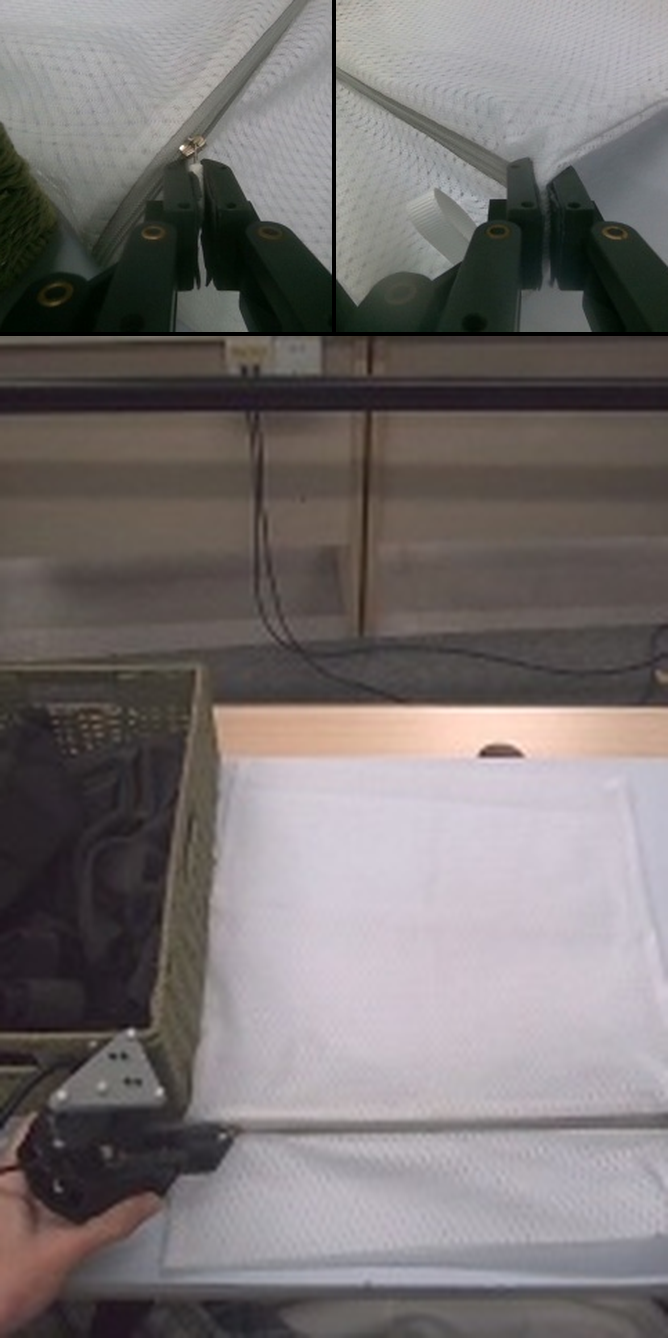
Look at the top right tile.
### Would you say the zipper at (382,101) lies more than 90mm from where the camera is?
yes

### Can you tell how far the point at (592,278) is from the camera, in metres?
0.071m

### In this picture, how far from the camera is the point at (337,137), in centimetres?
19.6cm

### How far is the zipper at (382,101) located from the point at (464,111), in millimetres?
68mm

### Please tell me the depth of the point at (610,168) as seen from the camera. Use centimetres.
16.2cm

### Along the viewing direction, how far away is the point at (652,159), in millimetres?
157mm

